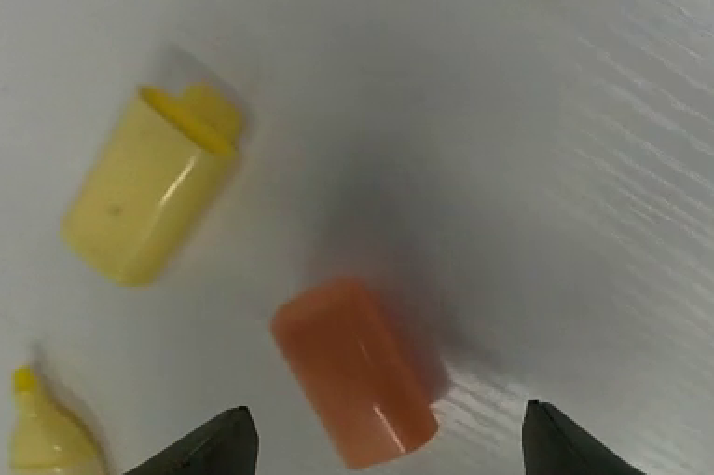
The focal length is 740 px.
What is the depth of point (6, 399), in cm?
20.0
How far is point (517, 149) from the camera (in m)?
0.15
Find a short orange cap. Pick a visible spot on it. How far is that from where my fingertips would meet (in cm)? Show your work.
Where the fingertips would meet: pixel (387, 421), depth ≈ 14.9 cm
Short orange cap: pixel (345, 352), depth ≈ 15.6 cm
Forward = object depth − fingertip depth = 15.6 − 14.9 = 0.7 cm
Right of the fingertips ≈ -0.9 cm
Down from the fingertips ≈ -1.3 cm
Total distance = √(forward² + right² + down²) = √(0.7² + (-0.9)² + (-1.3)²) = 1.7 cm
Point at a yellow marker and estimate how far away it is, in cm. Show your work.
Location: (56, 459)
Opposite edges: (11, 448), (76, 422)
Span in pixels = √((76 − 11)² + (448 − 422)²) = 70 px
Actual span ≈ 1.7 cm
Depth = focal length × actual span / span in pixels = 740 × 1.7 / 70 = 18.0 cm
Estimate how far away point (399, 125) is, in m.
0.15
